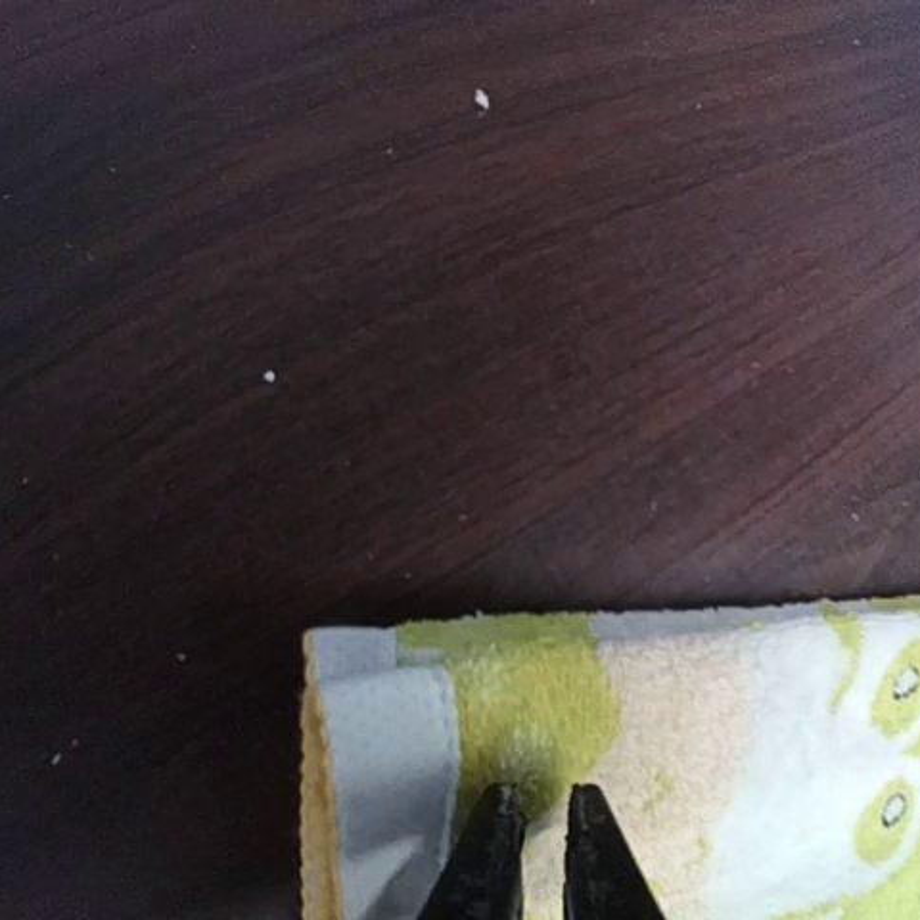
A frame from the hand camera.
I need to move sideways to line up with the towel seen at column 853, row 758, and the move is 0.074 m to the right.
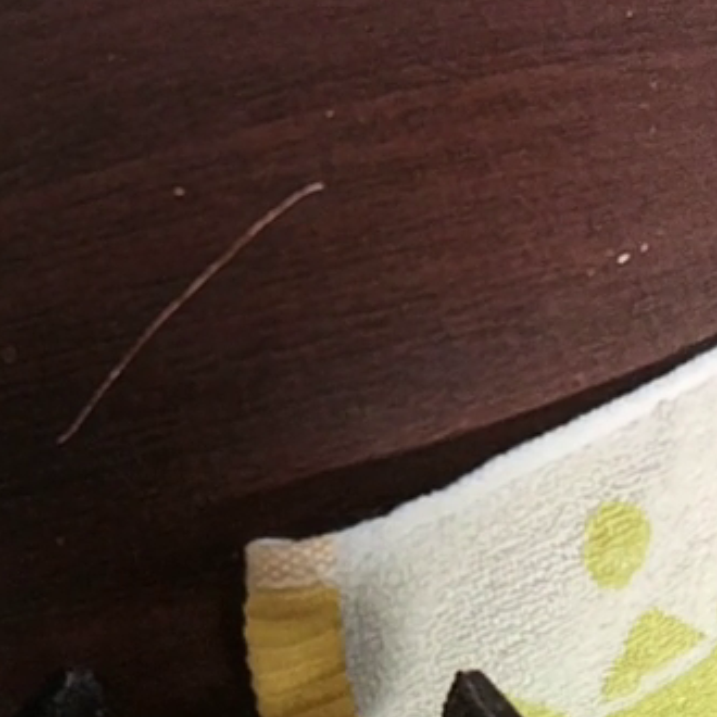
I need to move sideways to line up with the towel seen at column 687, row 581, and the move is 0.080 m to the right.
